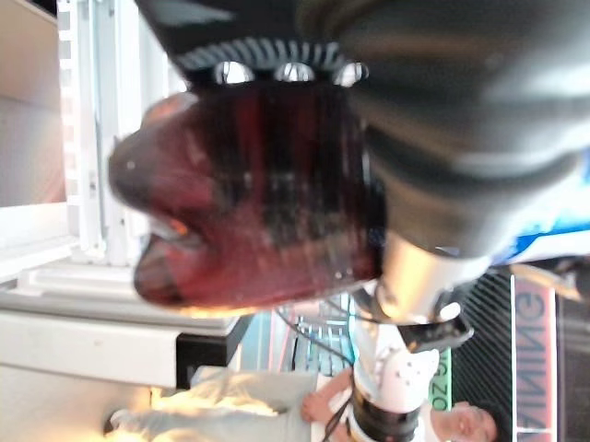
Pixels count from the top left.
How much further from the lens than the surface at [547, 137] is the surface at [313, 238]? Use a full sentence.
The distance from the camera to the surface at [313, 238] exceeds that to the surface at [547, 137] by 32 millimeters.
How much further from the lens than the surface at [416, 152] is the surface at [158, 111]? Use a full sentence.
The distance from the camera to the surface at [158, 111] exceeds that to the surface at [416, 152] by 21 millimeters.
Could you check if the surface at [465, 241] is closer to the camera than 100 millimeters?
Yes.
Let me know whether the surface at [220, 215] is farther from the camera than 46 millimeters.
Yes.
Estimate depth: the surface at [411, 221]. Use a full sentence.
In camera coordinates, the surface at [411, 221] has a depth of 70 millimeters.
